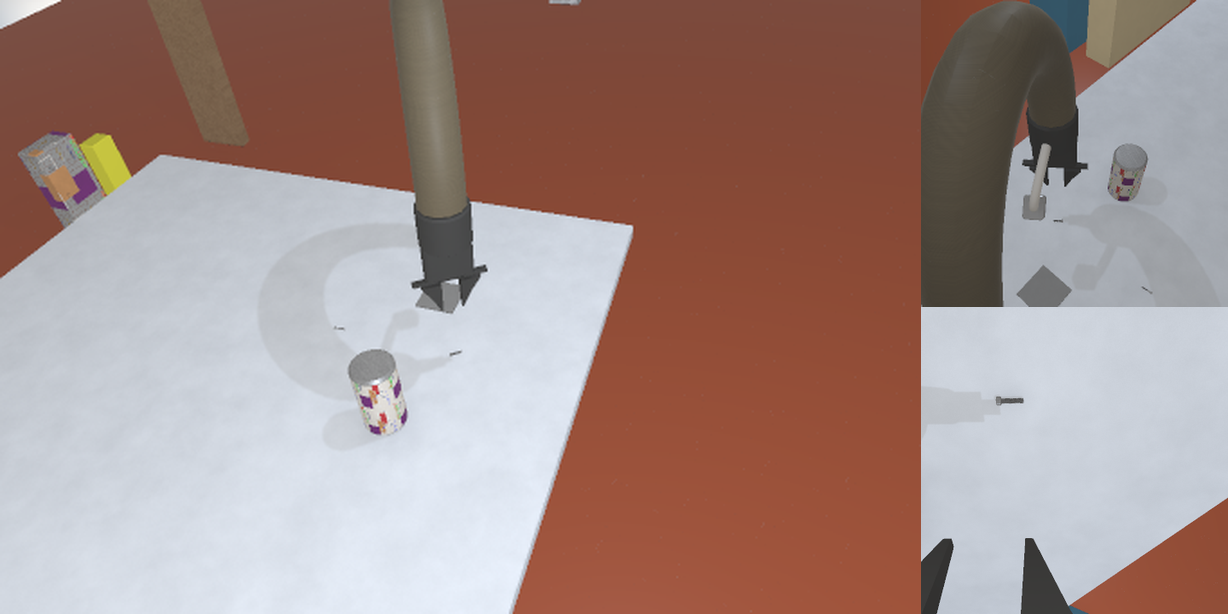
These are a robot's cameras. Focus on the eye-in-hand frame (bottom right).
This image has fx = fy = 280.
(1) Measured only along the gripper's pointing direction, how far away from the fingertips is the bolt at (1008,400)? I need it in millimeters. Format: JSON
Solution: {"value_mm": 114}
